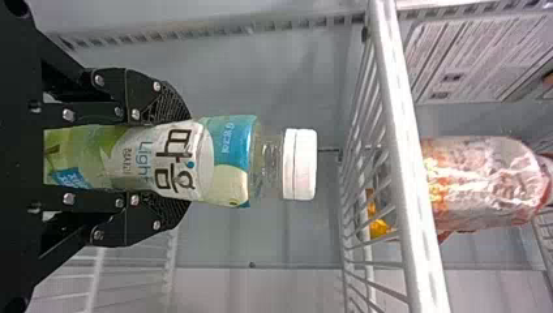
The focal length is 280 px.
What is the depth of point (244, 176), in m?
0.137
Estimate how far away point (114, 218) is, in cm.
12.4
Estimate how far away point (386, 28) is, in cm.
16.8
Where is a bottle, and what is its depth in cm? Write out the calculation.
Position in the image: (211, 159)
Edge pixels: (180, 121), (180, 198)
Size in the image = 198 − 121 = 77 px
Physical size ≈ 4.1 cm
Distance from the camera = focal length × physical size ÷ size in the image = 280 × 4.1 ÷ 77 = 14.9 cm
